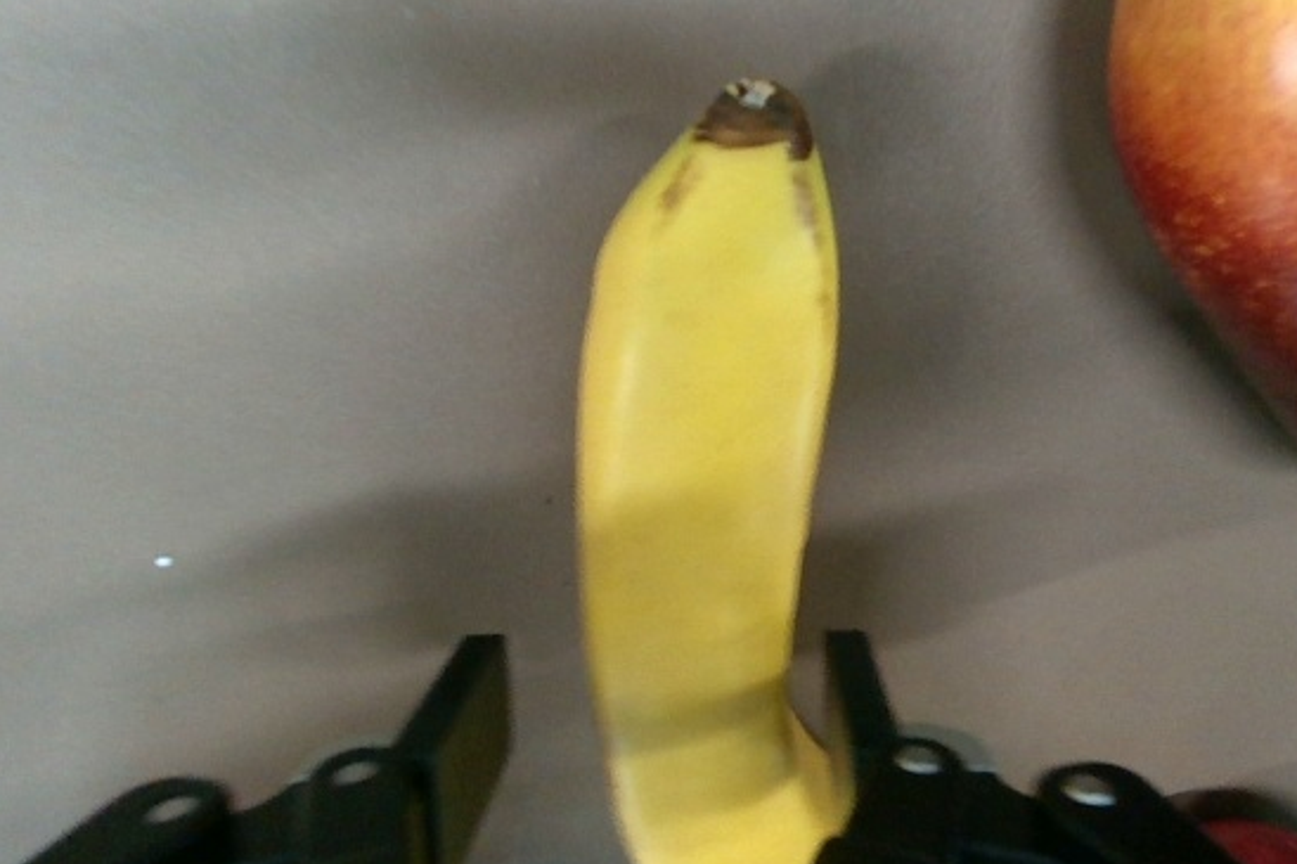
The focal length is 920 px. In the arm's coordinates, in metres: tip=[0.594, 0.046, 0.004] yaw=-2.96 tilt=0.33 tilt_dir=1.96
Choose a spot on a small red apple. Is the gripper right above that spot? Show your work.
Small red apple: at (1293, 27)
Spot straight below the gripper: (667, 679)
Error right in the picture ≈ 0.074 m
Error up in the picture ≈ 0.111 m
Picture right, in the arm's axes = (cos(yaw), sin(yaw)) = (cos(-2.96), sin(-2.96)) = (-0.984, -0.181)
Picture up, in the arm's axes = (-sin(yaw), cos(yaw)) = (0.181, -0.984)
Move = error right × picture right + error up × picture up = 0.074 × (-0.984, -0.181) + 0.111 × (0.181, -0.984) = (-0.053, -0.123) m
Target = tip + move = (0.594, 0.046) + (-0.053, -0.123) = (0.541, -0.077) m
Length of the move = √((-0.053)² + (-0.123)²) = 0.134 m
Lined up (within 0.02 m)? 0.134 ≥ 0.02, so no
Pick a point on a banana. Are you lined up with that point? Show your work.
Banana: at (713, 292)
Spot straight below the gripper: (667, 679)
Error right in the picture ≈ 0.010 m
Error up in the picture ≈ 0.080 m
Picture right, in the arm's axes = (cos(yaw), sin(yaw)) = (cos(-2.96), sin(-2.96)) = (-0.984, -0.181)
Picture up, in the arm's axes = (-sin(yaw), cos(yaw)) = (0.181, -0.984)
Move = error right × picture right + error up × picture up = 0.010 × (-0.984, -0.181) + 0.080 × (0.181, -0.984) = (0.005, -0.081) m
Target = tip + move = (0.594, 0.046) + (0.005, -0.081) = (0.599, -0.035) m
Length of the move = √(0.005² + (-0.081)²) = 0.081 m
Lined up (within 0.02 m)? 0.081 ≥ 0.02, so no
